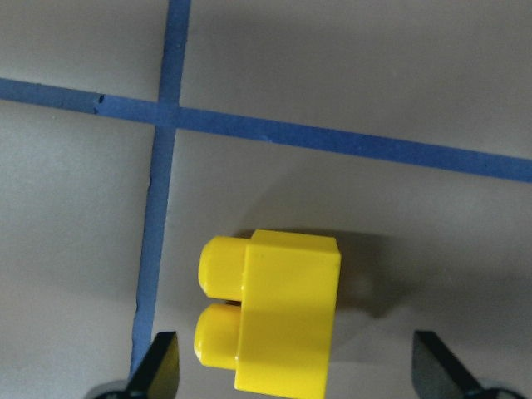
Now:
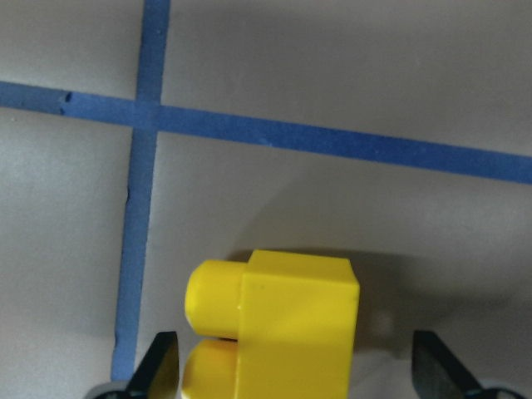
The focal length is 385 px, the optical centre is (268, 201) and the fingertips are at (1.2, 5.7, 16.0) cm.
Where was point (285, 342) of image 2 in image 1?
[280, 303]
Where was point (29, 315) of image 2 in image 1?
[63, 285]
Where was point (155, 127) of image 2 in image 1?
[173, 125]
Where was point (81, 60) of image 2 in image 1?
[112, 68]
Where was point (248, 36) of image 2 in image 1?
[254, 49]
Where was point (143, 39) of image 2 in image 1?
[165, 51]
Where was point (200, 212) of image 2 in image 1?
[211, 197]
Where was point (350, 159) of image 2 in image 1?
[337, 153]
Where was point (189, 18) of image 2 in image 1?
[204, 35]
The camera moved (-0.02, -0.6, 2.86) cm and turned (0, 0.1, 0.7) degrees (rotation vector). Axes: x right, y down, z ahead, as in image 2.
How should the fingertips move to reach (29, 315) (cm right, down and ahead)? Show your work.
Same point in image 1: (63, 285)
Lens distortion: small
With the camera's turn undone = (63, 285) rotated by (0, -0.1, -0.7) degrees = (63, 288)
Disparity in x = 63 − 29 = 34 px
Pixels from centre = 63 − 268 = -205 px
Depth = (focal length × move right − pixels from centre × move ahead) / disparity = (385 × (-0.02) − (-205) × 2.86) / 34 = (-7.7 − (-586.3)) / 34 = 578.6 / 34 = 17.0 cm
Right of the camera = (x − centre x) × depth / focal length = (29 − 268) × 17.0 / 385 = -10.6 cm
Down from the camera = (y − centre y) × depth / focal length = (315 − 201) × 17.0 / 385 = 5.0 cm
From the fingertips = (right, down, depth) − fingertips = (-10.6, 5.0, 17.0) − (1.2, 5.7, 16.0) = (-11.8, -0.7, 1.0) cm
Between the fingers? no
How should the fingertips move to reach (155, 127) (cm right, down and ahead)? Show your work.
Same point in image 1: (173, 125)
Lens distortion: small, but the shift is too small to rely on once the turn is undone
Estimated depth ≈ 15.1 cm
Right of the camera = (x − centre x) × depth / focal length = (155 − 268) × 15.1 / 385 = -4.4 cm
Down from the camera = (y − centre y) × depth / focal length = (127 − 201) × 15.1 / 385 = -2.9 cm
From the fingertips = (right, down, depth) − fingertips = (-4.4, -2.9, 15.1) − (1.2, 5.7, 16.0) = (-5.6, -8.6, -0.9) cm
Between the fingers? no
